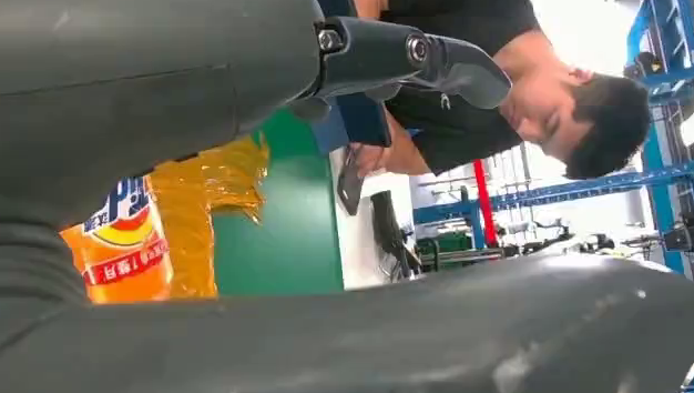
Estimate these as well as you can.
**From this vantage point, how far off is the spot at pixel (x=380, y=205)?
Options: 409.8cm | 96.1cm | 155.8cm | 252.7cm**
96.1cm

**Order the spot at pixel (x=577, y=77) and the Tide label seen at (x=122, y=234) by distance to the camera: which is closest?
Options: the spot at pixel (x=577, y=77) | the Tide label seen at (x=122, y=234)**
the Tide label seen at (x=122, y=234)

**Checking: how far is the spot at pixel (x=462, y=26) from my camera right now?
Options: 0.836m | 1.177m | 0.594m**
0.836m

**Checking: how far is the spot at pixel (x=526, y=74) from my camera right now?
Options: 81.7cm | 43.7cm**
81.7cm

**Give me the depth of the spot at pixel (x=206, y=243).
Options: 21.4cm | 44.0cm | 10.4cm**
44.0cm

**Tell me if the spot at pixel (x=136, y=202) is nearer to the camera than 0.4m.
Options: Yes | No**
Yes

